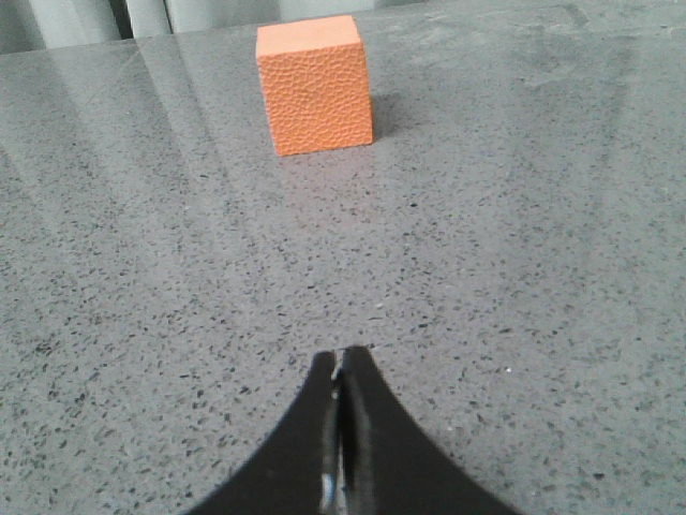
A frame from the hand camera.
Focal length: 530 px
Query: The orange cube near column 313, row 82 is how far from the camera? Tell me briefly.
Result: Maybe 0.293 m.
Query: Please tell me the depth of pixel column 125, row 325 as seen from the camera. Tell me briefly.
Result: It's about 0.210 m away.
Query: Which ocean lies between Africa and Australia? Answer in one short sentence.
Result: The Indian Ocean lies between Africa and Australia.
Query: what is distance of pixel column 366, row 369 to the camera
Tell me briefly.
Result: Close to 0.101 m.
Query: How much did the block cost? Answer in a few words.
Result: Can't tell from the photo.
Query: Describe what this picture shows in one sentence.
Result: An orange block sits on a shiny, speckled grey surface, with the dark tips of a gripper at the bottom of the view.
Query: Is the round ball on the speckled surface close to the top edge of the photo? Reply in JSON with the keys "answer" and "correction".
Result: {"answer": "yes", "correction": "The object near the top edge is a block with flat sides, not a round ball."}
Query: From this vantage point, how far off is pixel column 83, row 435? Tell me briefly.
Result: Around 0.171 m.
